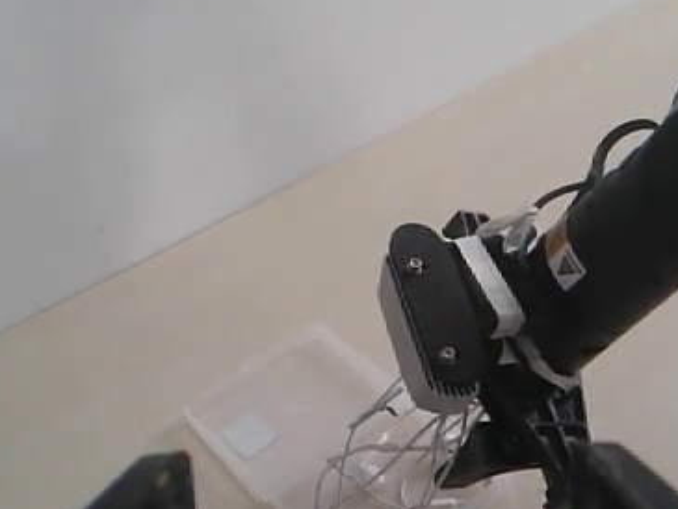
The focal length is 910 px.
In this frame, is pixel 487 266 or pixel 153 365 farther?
pixel 153 365

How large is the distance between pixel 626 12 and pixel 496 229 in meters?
0.62

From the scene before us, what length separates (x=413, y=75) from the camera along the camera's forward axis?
0.81 metres

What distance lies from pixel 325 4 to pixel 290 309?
0.800 feet

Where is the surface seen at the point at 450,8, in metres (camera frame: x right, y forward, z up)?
(0.097, 0.800, 0.215)

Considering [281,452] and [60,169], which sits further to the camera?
[60,169]

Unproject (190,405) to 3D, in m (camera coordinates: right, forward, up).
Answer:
(-0.097, 0.600, -0.099)

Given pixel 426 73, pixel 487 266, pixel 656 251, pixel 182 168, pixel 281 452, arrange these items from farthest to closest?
pixel 426 73, pixel 182 168, pixel 281 452, pixel 487 266, pixel 656 251

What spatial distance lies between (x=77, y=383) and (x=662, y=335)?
394 mm

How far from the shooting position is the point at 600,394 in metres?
0.56

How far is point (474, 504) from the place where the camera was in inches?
20.03

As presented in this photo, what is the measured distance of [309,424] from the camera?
573mm

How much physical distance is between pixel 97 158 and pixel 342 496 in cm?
30.7

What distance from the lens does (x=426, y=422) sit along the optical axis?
55.7 centimetres

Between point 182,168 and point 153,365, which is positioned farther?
point 182,168

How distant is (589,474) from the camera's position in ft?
0.35

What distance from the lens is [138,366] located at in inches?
25.12

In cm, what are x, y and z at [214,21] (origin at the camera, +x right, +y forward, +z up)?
(-9.0, 66.9, 16.8)

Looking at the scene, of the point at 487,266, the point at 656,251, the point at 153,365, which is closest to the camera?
the point at 656,251

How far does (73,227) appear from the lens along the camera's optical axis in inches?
26.80

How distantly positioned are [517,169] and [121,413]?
37.0 cm

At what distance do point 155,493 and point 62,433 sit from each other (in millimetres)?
529

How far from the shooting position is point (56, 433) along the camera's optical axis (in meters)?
0.60
